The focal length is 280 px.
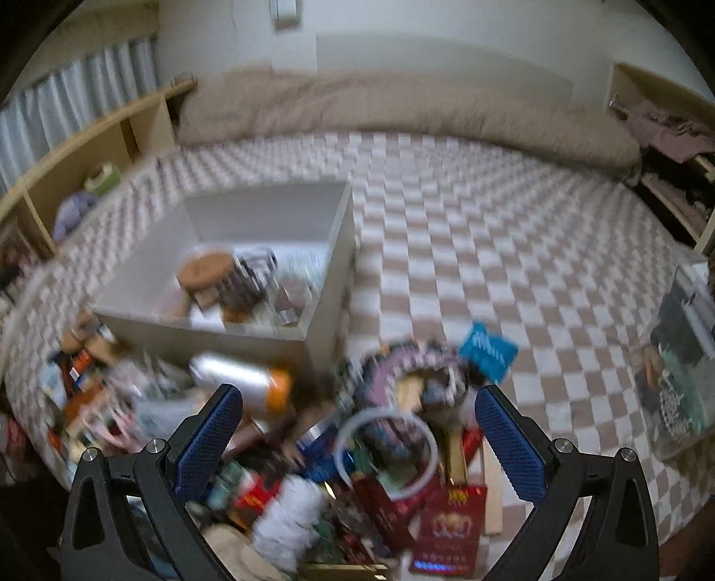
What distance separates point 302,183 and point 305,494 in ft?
1.236

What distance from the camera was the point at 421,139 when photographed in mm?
771

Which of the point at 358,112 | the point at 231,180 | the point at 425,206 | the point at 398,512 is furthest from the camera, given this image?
the point at 358,112

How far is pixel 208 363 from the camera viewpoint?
0.672 ft

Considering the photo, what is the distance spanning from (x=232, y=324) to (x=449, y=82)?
0.998 meters

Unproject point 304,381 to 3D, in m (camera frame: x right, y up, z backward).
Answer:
(-0.051, -0.068, -0.244)

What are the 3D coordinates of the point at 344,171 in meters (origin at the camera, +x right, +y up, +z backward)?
(-0.037, 0.330, -0.612)

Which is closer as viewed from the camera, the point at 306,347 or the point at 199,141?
the point at 306,347

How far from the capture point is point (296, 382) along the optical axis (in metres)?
0.246

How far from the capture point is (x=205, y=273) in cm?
35.9

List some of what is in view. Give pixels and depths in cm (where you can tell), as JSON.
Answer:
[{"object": "beaded purple band", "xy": [402, 362]}, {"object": "clear plastic tub", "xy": [679, 357]}, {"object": "white open box", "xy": [330, 286]}, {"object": "white ring", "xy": [386, 447]}, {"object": "orange cap", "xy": [279, 390], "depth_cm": 20.1}]

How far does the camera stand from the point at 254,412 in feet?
0.680

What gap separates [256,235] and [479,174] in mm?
559

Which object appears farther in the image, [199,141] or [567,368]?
[199,141]

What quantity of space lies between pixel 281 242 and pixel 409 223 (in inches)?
8.85

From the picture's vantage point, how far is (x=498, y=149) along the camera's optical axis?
29.72 inches

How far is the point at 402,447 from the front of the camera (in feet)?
0.618
